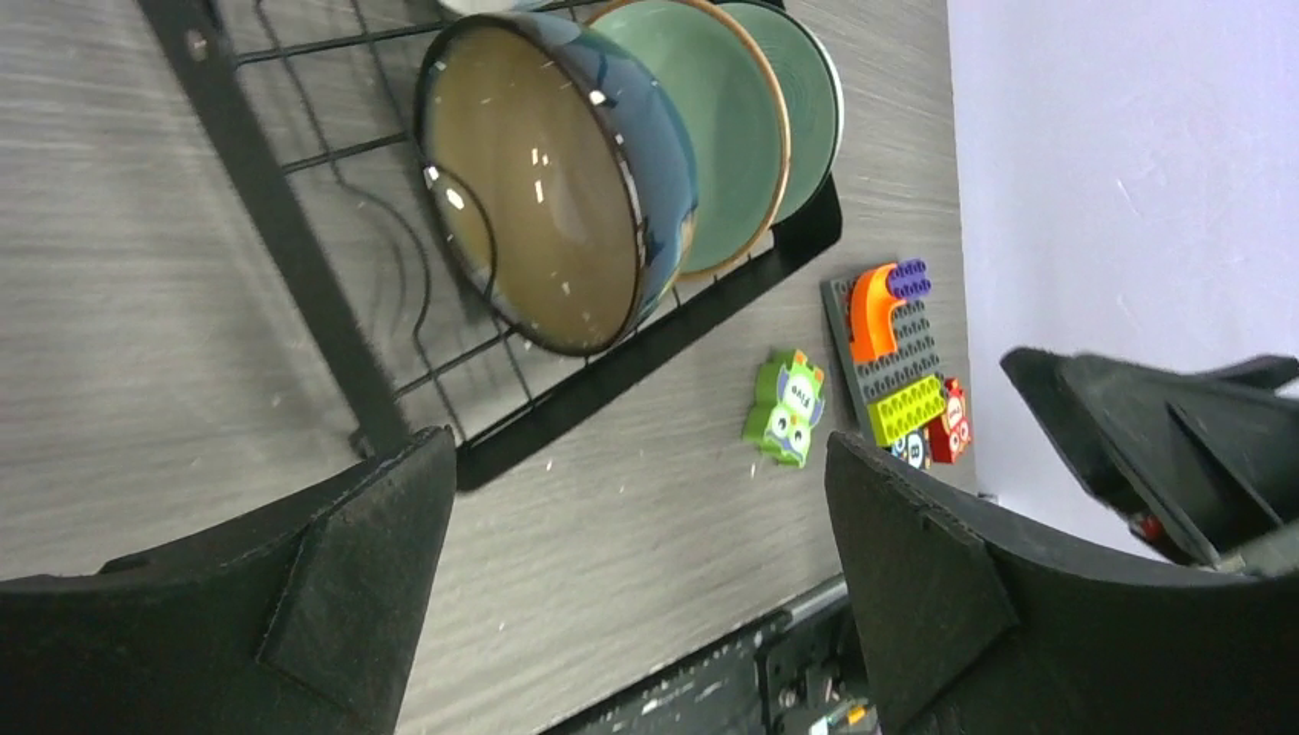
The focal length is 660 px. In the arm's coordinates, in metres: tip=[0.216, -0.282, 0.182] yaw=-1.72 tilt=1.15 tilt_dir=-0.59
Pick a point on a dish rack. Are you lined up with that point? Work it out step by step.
Dish rack: at (304, 153)
Going straight down, the gripper lands at: (360, 445)
Error right in the picture ~ -0.029 m
Error up in the picture ~ 0.113 m
Picture right, in the arm's axes = (cos(yaw), sin(yaw)) = (cos(-1.72), sin(-1.72)) = (-0.149, -0.989)
Picture up, in the arm's axes = (-sin(yaw), cos(yaw)) = (0.989, -0.149)
Move = error right * picture right + error up * picture up = -0.029 * (-0.149, -0.989) + 0.113 * (0.989, -0.149) = (0.116, 0.012) m
Goal = tip + move = (0.216, -0.282) + (0.116, 0.012) = (0.332, -0.270) m
Length of the move = sqrt(0.116**2 + 0.012**2) = 0.117 m
Lined up (within 0.02 m)? 0.117 >= 0.02, so no
